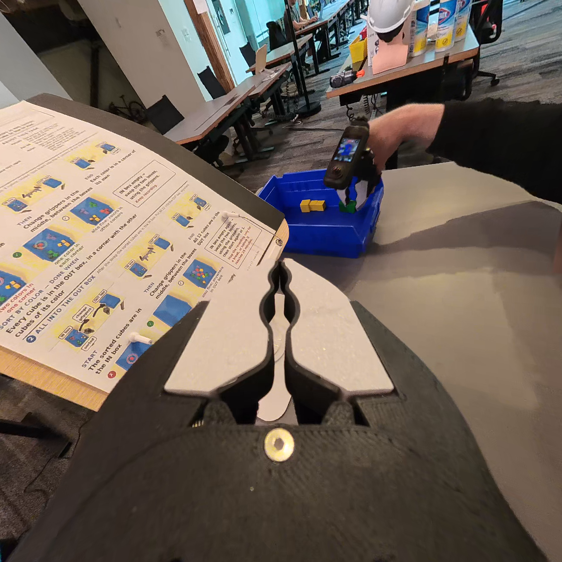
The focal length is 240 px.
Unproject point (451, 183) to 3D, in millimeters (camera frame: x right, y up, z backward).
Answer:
(405, 232, -562)

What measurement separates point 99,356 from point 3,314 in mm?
87

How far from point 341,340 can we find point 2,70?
719.7 cm

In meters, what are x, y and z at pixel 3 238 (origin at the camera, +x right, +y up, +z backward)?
(-0.279, 0.042, -0.237)

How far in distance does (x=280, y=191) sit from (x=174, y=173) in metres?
0.397

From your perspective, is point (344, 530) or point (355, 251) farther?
point (355, 251)

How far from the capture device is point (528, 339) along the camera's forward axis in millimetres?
324

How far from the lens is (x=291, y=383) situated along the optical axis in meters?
0.073

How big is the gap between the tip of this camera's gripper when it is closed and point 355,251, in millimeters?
389

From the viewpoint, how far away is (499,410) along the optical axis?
0.289 m

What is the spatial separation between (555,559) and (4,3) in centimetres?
839.7

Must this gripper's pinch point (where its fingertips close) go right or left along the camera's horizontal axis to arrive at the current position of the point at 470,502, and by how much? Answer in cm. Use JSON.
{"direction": "right", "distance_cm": 3.5}

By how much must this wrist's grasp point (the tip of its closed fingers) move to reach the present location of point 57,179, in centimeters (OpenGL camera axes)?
(-26.9, 11.2, -14.1)

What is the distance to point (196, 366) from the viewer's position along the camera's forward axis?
69 millimetres

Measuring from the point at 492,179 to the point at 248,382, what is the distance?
713mm

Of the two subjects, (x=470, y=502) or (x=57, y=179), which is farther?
(x=57, y=179)

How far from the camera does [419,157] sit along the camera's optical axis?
78.51 inches

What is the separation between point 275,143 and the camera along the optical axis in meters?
3.369

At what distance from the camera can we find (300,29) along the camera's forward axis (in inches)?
173.17

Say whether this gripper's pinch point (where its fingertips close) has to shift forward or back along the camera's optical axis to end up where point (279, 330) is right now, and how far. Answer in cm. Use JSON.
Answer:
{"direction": "forward", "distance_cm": 31.2}

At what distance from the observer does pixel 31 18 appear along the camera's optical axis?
453.6cm

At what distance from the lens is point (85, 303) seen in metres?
0.241

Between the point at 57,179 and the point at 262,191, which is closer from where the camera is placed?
the point at 57,179

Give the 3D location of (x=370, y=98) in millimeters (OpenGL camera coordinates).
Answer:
(1169, 2382, -3082)

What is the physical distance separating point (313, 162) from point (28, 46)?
6406 millimetres

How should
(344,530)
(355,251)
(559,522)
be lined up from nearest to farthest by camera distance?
(344,530)
(559,522)
(355,251)

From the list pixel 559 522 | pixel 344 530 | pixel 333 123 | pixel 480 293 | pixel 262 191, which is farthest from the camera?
pixel 333 123
